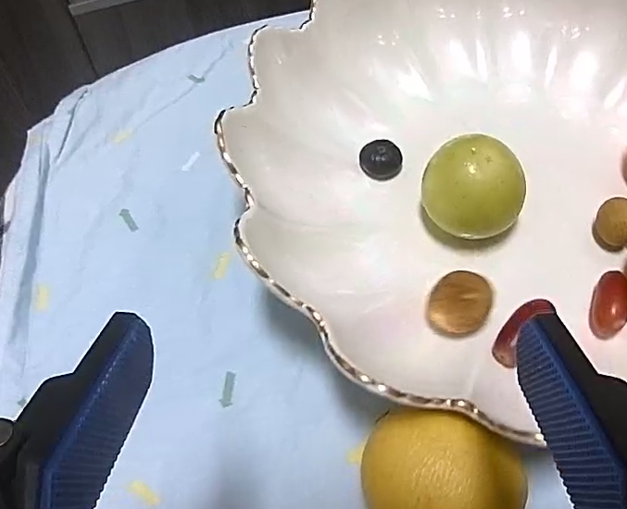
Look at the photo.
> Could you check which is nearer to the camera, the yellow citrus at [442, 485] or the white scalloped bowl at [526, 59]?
Between the yellow citrus at [442, 485] and the white scalloped bowl at [526, 59], the one that comes first in depth is the yellow citrus.
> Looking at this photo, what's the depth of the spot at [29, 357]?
The image puts the spot at [29, 357] at a depth of 9.9 inches.
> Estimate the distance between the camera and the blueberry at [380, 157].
As far as I can tell, the blueberry at [380, 157] is 11.1 inches from the camera.
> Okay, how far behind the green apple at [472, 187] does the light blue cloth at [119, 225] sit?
The range offset of the light blue cloth at [119, 225] beyond the green apple at [472, 187] is 2.4 inches.
